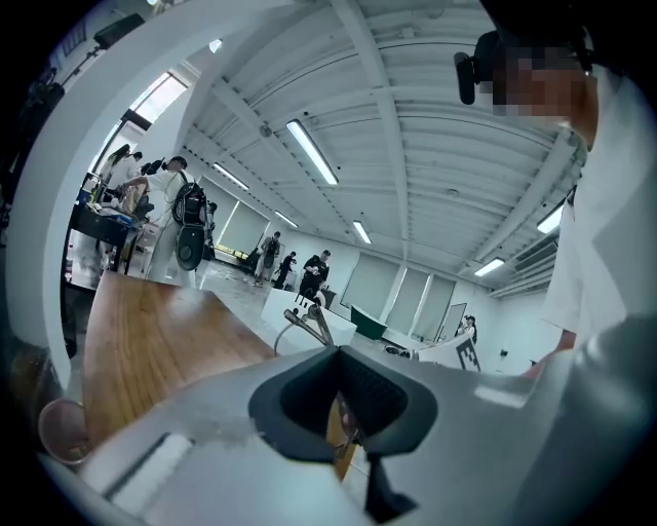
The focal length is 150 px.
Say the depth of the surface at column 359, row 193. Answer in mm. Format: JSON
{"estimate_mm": 2858}
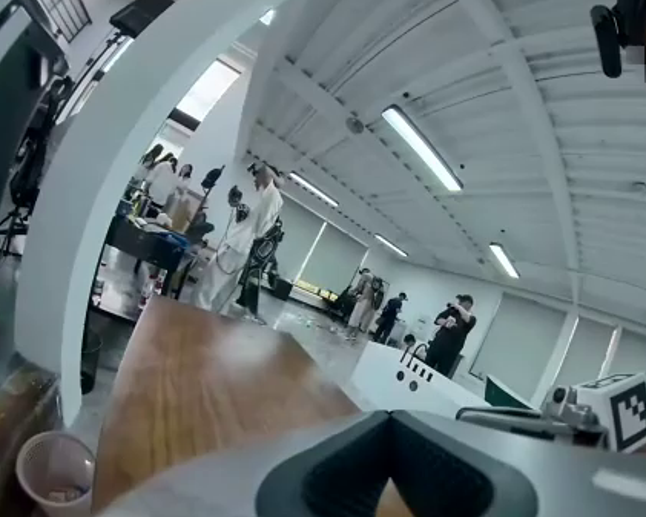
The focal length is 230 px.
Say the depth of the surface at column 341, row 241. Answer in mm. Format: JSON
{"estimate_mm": 4905}
